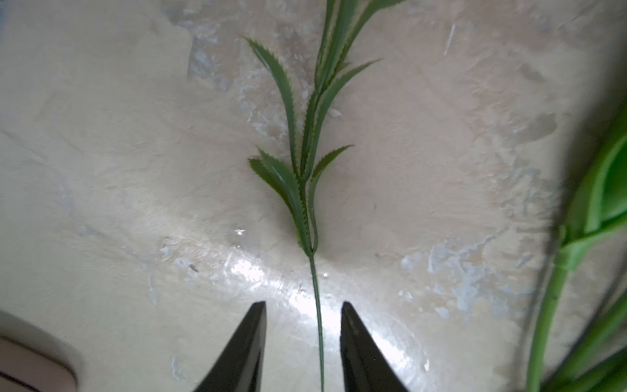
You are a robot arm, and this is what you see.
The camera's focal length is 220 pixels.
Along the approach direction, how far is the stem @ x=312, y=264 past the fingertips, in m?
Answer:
0.025 metres
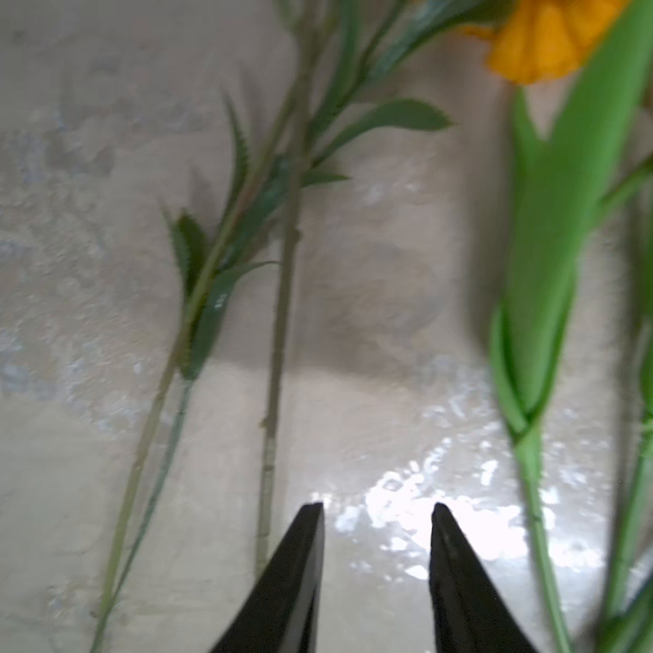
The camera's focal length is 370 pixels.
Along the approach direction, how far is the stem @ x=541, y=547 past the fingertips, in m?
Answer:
0.020 metres
